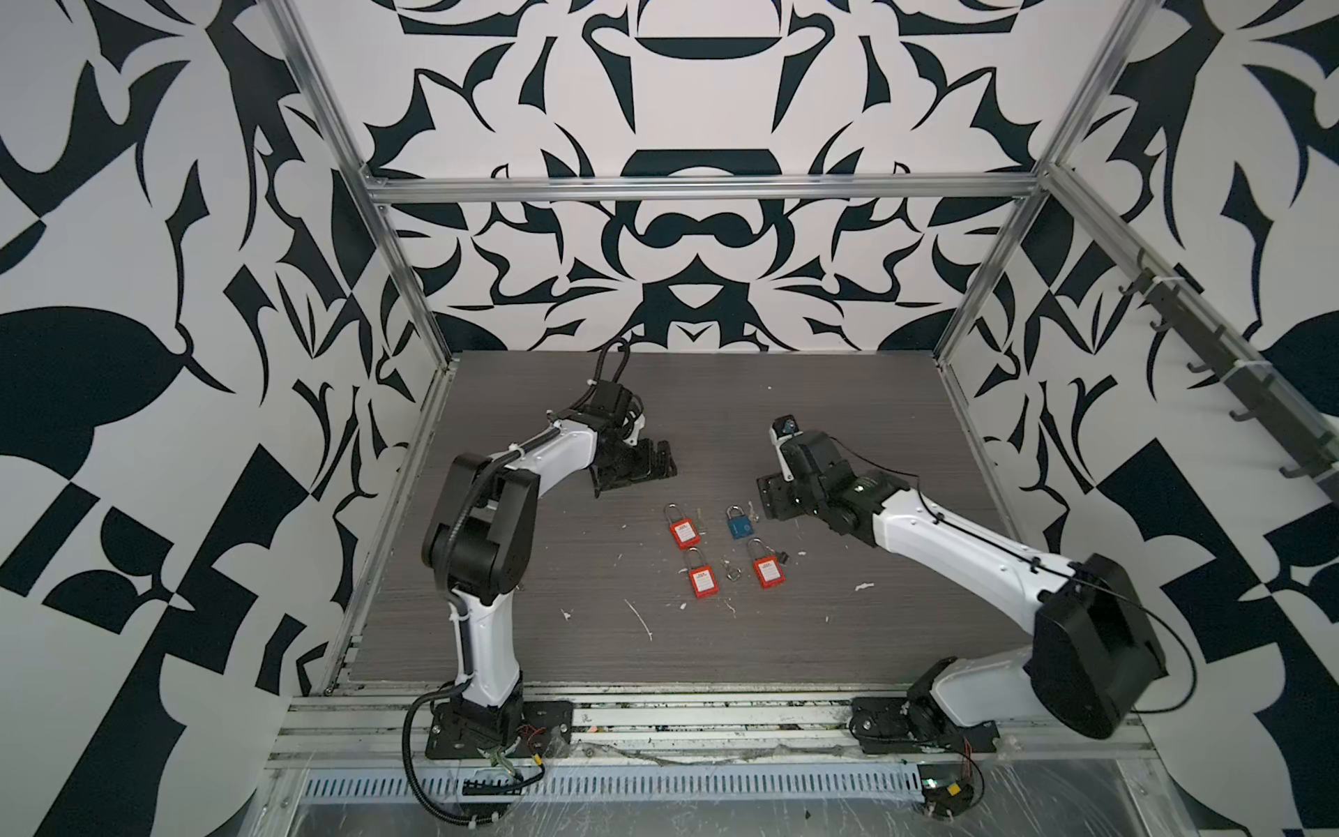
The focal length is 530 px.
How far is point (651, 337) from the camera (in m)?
1.273
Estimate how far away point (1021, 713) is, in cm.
53.3
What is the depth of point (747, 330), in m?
1.251
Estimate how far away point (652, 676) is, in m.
0.804
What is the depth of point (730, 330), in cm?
124.7
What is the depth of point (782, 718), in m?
0.767
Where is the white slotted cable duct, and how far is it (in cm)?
(824, 779), 71.8 cm
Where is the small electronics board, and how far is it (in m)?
(941, 785), 0.724 m
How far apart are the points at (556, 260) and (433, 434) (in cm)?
44.6
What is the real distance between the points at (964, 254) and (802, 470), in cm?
70.7
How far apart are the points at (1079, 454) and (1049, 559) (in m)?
0.525
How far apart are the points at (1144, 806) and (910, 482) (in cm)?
57.0
